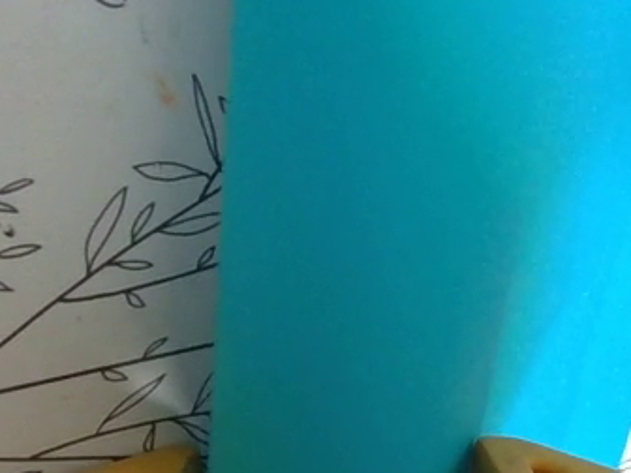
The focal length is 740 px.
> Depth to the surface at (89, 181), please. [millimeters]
around 72 millimeters
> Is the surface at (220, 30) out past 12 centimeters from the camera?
no
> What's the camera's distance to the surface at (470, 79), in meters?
around 0.080 meters
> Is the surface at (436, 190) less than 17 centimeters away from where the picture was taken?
yes
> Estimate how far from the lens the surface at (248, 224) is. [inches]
around 3.1 inches
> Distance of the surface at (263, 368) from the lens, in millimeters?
around 85 millimeters
